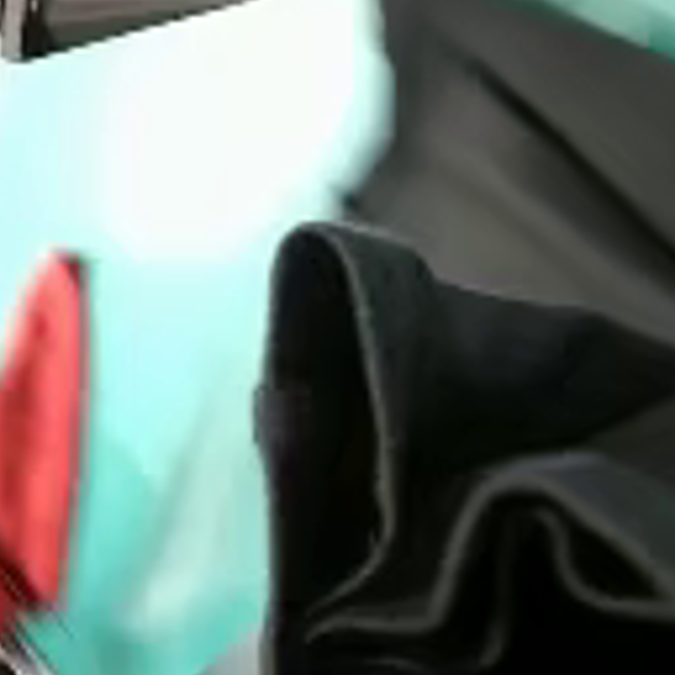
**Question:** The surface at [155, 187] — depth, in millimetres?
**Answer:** 625 mm

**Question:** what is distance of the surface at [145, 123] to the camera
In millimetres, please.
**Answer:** 632 mm

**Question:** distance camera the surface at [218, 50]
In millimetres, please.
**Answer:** 593 mm

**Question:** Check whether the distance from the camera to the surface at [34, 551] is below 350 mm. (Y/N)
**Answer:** N

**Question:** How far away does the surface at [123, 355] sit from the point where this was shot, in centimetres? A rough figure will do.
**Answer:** 65 cm

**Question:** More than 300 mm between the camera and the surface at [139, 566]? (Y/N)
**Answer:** Y

